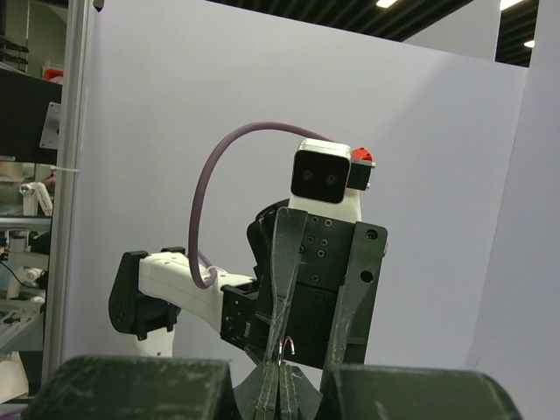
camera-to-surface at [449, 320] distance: 83.2 cm
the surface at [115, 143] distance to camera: 64.3 cm
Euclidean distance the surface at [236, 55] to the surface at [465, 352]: 87.8 cm
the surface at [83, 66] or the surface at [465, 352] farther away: the surface at [465, 352]
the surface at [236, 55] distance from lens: 67.0 cm
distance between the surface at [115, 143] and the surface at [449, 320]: 84.5 cm
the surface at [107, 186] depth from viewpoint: 64.6 cm
